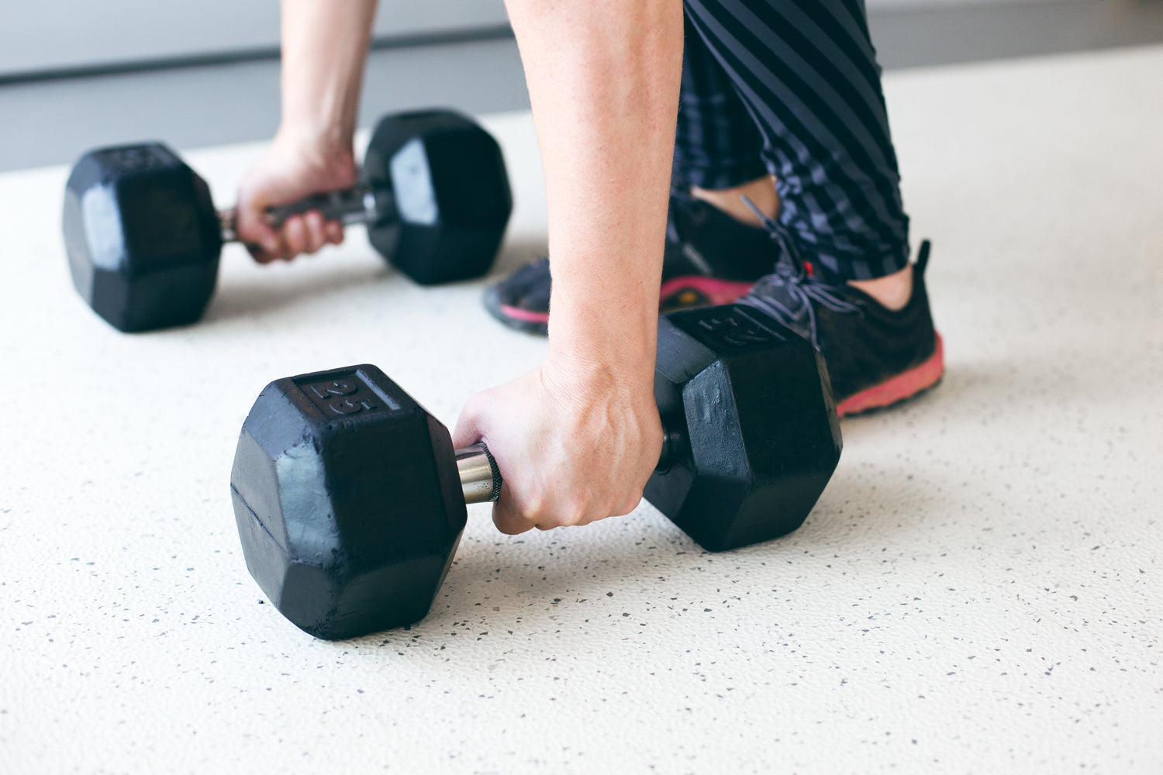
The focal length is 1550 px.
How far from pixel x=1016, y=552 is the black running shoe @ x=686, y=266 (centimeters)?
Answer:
Somewhere around 33.5 cm.
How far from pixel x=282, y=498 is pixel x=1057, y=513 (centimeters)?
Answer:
Somewhere around 39.0 cm.
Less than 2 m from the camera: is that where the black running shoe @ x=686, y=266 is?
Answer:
Yep
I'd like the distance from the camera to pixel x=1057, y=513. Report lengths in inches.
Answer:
Maybe 31.0 in.
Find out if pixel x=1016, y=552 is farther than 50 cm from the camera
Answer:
Yep
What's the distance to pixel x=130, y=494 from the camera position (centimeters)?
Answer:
It's about 80.5 cm away.
